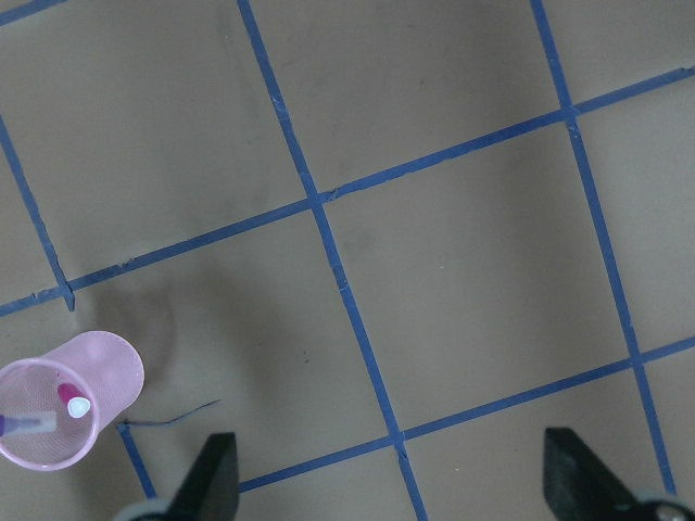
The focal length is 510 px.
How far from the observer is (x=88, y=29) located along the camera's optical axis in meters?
0.439

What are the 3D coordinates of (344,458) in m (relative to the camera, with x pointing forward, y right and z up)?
(0.491, -0.005, -0.192)

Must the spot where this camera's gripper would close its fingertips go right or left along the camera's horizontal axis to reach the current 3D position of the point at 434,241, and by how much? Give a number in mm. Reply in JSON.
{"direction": "right", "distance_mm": 66}

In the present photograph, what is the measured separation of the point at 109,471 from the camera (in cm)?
49.4

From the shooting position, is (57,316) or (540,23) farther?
(57,316)

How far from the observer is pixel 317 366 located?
18.83 inches

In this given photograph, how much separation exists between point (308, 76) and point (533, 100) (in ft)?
0.653

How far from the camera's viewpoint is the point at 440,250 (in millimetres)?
463

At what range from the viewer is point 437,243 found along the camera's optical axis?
0.462 metres

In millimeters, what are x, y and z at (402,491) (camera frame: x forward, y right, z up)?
(495, 52, -226)

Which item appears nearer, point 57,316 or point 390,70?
point 390,70

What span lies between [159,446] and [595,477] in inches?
18.26

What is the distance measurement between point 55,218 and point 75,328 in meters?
0.104

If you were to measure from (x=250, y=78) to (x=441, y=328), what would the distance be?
0.932ft

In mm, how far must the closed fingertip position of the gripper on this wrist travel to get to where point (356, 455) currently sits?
355

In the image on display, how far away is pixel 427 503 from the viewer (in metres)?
0.496

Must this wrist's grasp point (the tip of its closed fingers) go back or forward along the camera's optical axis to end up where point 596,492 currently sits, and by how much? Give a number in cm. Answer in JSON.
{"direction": "back", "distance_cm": 4.6}

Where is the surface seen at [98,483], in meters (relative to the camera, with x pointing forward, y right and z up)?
(0.495, -0.247, -0.220)

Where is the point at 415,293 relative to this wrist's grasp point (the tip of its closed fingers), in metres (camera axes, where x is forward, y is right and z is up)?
(0.308, 0.049, 0.027)

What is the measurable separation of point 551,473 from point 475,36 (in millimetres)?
395

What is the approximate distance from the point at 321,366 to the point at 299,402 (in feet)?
0.138

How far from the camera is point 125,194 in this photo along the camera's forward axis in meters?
0.458

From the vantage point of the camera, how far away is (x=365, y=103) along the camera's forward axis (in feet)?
1.464

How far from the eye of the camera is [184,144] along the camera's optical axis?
0.452 m
